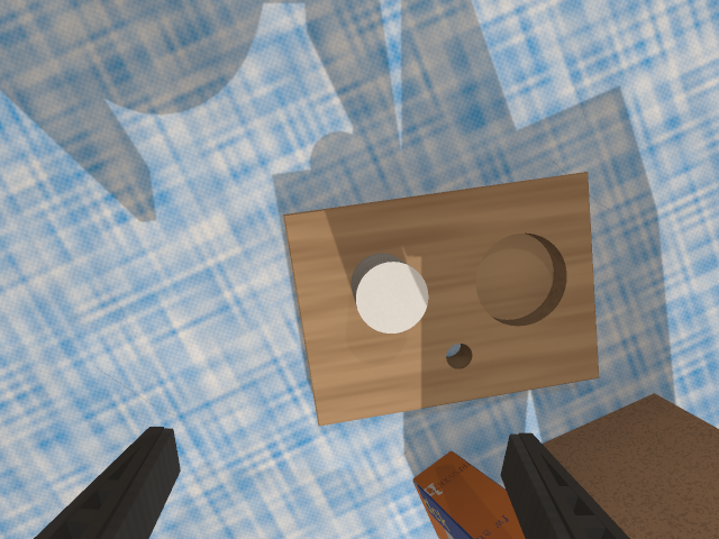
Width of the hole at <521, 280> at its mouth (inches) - 1.2 inches
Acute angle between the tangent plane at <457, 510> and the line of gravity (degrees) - 0°
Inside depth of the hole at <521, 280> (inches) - 0.3 inches
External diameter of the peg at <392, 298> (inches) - 0.8 inches
